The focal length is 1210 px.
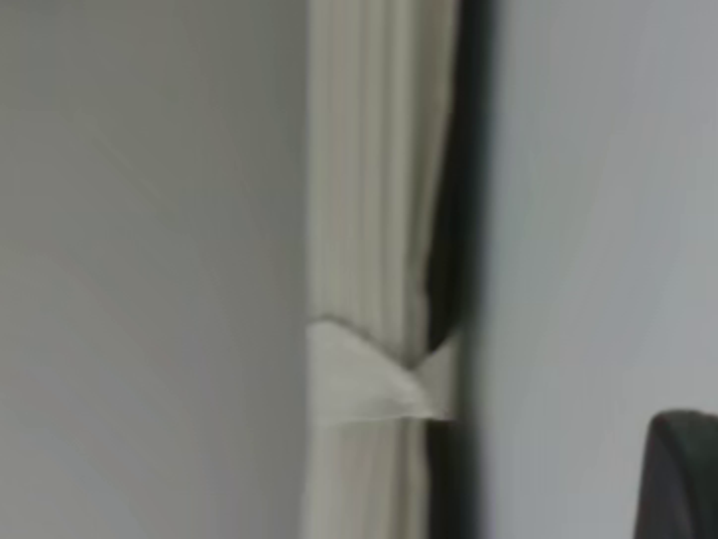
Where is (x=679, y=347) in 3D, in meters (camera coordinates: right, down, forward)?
(0.217, 0.053, 0.838)

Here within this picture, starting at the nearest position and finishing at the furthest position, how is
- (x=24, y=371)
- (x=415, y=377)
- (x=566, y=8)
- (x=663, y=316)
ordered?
1. (x=663, y=316)
2. (x=566, y=8)
3. (x=415, y=377)
4. (x=24, y=371)

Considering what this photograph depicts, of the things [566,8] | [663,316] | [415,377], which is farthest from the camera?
[415,377]

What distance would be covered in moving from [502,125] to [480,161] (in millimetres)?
74

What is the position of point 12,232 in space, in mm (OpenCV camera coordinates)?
(-413, -44, 1441)

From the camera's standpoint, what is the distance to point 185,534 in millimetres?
1528

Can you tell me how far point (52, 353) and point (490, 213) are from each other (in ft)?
1.94

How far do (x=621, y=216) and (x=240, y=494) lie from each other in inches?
30.77

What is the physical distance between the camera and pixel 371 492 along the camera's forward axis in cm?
128.5

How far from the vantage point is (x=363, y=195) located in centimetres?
124.6

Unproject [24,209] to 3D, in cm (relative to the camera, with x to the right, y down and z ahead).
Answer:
(-39.9, -7.2, 144.0)

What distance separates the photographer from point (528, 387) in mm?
1115

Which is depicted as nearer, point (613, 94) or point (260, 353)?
point (613, 94)

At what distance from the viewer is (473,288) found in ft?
4.12

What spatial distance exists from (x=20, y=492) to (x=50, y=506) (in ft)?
0.13

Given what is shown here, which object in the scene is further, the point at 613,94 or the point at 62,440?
the point at 62,440

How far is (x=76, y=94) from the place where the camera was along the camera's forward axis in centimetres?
143.5

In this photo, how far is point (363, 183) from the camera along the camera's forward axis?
4.085ft

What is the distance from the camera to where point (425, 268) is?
1.23m

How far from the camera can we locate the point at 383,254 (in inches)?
48.60

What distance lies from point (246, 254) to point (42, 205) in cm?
25.3

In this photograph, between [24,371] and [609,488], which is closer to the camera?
[609,488]

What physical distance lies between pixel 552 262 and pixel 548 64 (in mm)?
171
